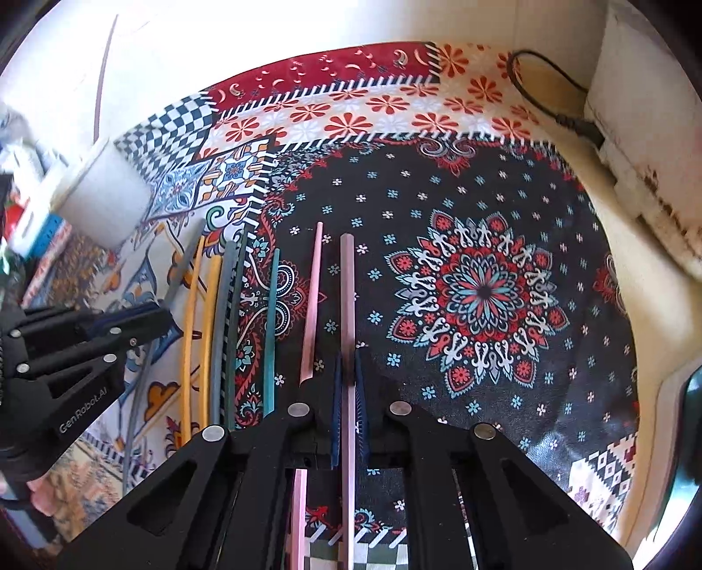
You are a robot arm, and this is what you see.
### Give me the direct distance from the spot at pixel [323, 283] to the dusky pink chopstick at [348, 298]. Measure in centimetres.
1.8cm

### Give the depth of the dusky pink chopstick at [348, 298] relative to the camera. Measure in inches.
5.4in

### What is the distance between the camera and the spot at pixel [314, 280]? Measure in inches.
5.7in

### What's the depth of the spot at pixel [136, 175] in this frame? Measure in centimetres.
19.6cm

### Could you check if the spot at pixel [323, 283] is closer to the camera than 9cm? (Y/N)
N

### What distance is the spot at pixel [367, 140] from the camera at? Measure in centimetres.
18.6cm

